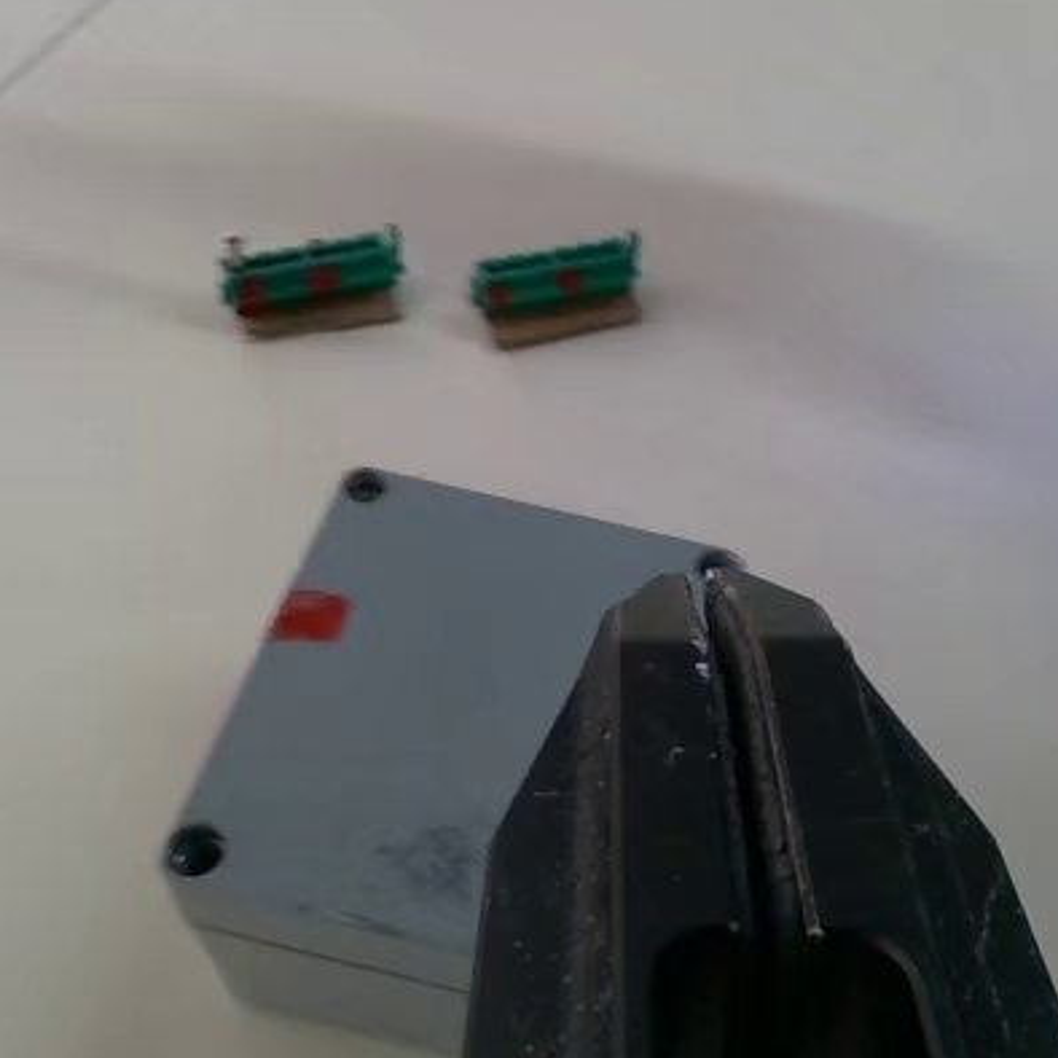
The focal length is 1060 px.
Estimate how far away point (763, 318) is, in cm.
30.1
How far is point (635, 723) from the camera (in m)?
0.068
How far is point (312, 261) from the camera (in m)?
0.273
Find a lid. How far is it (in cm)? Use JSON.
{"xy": [444, 737], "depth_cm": 15.2}
